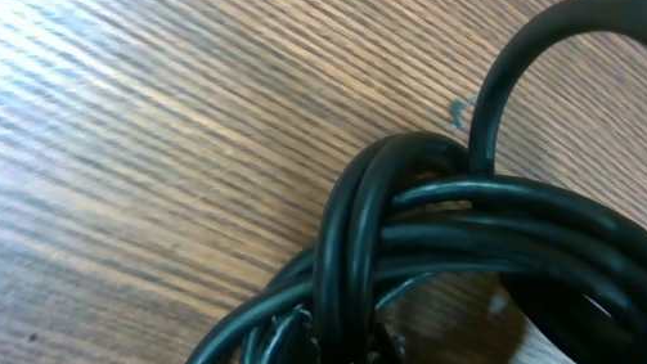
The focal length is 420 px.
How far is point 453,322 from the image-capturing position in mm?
108

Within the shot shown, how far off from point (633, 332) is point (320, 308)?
0.058 meters

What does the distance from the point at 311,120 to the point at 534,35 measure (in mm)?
48

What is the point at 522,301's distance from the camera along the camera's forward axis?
9.2 centimetres

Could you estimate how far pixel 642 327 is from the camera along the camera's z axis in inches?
2.81

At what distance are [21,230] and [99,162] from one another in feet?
0.066

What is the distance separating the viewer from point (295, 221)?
0.317 ft

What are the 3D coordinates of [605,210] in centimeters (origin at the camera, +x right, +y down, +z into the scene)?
(5.6, 0.6, 8.0)

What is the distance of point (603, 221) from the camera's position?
0.257ft

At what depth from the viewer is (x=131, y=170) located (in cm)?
8.8

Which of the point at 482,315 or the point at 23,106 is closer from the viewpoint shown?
the point at 23,106

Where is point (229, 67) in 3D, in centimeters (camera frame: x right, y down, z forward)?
(-2.0, -2.4, 9.0)

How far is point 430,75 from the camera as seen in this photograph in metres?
0.100

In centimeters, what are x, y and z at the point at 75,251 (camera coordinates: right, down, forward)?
(-5.1, 1.4, 8.7)

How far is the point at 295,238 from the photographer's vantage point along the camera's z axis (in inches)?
3.81

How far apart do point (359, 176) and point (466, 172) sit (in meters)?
0.028

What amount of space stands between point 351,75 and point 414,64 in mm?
16

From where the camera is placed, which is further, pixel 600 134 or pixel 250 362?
pixel 600 134

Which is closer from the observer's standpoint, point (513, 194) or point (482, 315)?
point (513, 194)

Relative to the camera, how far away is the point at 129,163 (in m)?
0.088
